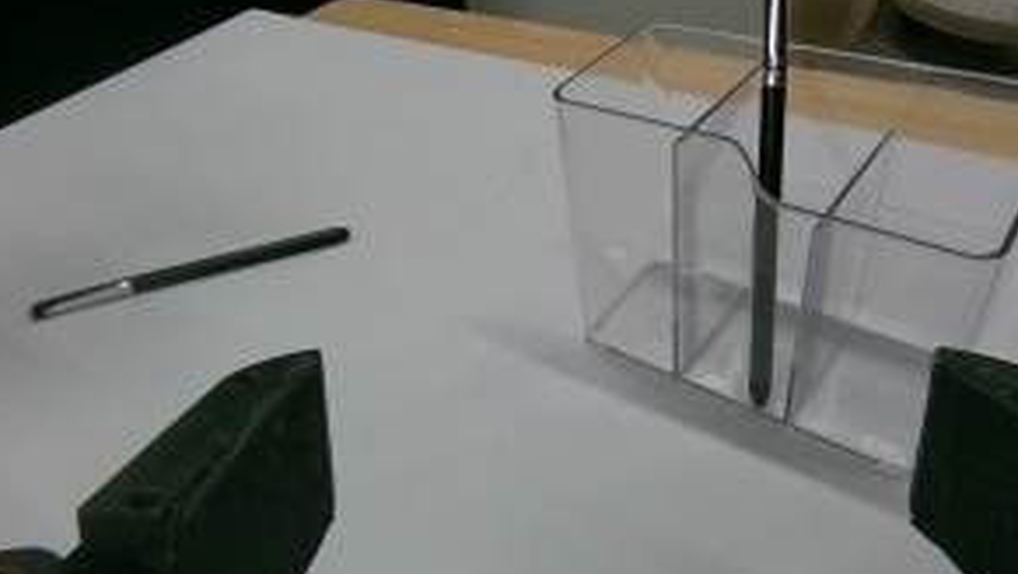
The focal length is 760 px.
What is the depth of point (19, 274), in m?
0.372
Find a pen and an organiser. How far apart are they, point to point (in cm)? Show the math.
Pen: at (141, 281), depth ≈ 34.7 cm
Organiser: at (918, 152), depth ≈ 22.6 cm
Offset in the image plane ≈ 29.9 cm
Depth offset = 34.7 - 22.6 = 12.1 cm
Total distance = √(offset in the image plane² + depth offset²) = √(29.9² + 12.1²) = 32.3 cm
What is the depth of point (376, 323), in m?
0.313
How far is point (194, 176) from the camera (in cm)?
42.4
